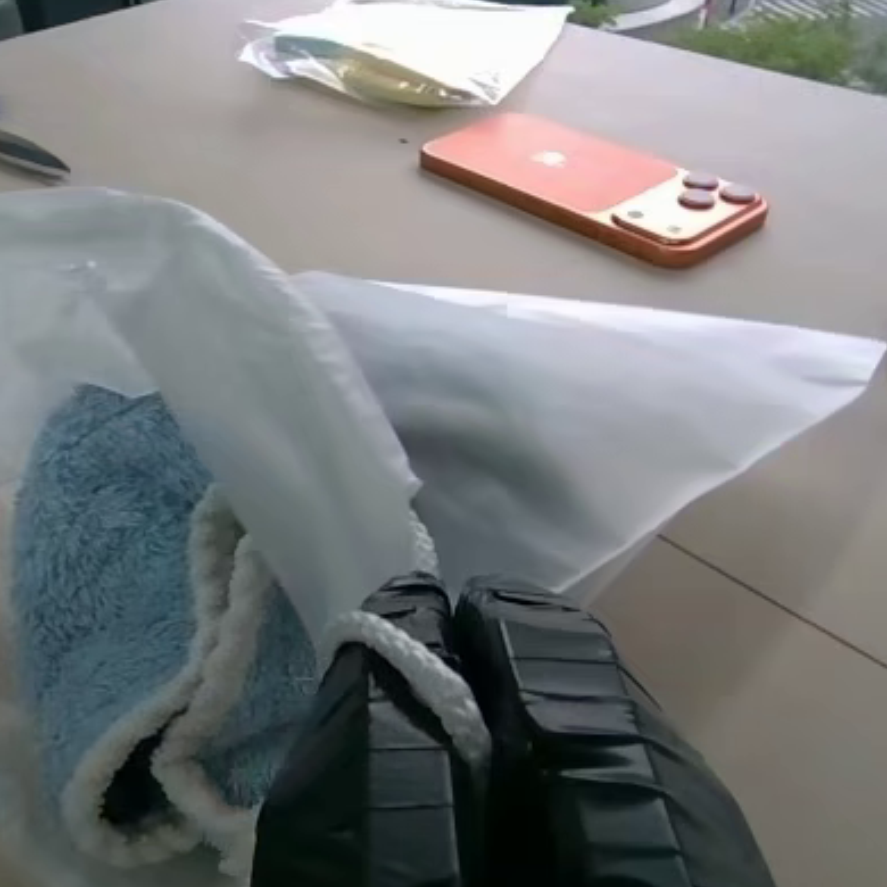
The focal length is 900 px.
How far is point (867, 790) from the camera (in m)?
0.195
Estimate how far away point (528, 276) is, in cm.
37.0
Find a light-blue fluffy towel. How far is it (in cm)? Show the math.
Pixel: (167, 662)
Edges: (140, 399), (186, 849)
Span in pixels = sqrt((186 - 140)^2 + (849 - 399)^2) = 452 px
True span: about 8.2 cm
Depth = focal length * true span / span in pixels = 900 * 8.2 / 452 = 16.3 cm
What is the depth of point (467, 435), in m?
0.219
